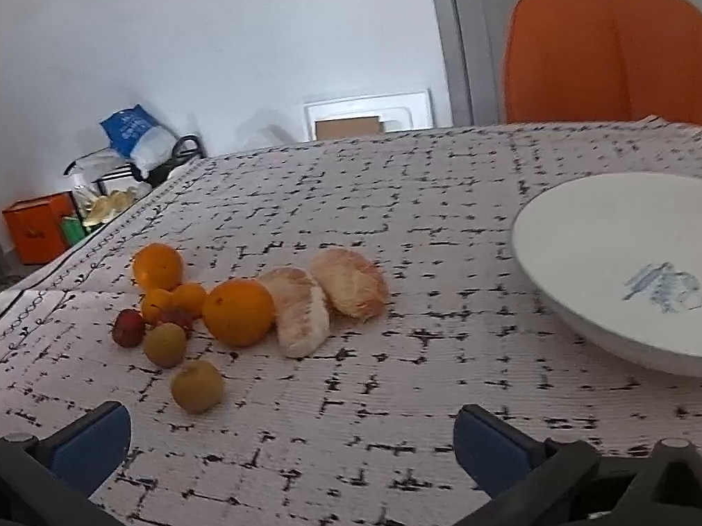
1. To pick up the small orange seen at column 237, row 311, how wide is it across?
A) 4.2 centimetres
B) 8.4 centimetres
A) 4.2 centimetres
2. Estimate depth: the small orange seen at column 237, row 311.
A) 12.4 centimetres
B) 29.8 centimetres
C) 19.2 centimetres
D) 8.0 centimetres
B) 29.8 centimetres
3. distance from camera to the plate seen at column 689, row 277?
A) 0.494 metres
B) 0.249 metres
B) 0.249 metres
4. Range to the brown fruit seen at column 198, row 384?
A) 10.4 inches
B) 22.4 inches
A) 10.4 inches
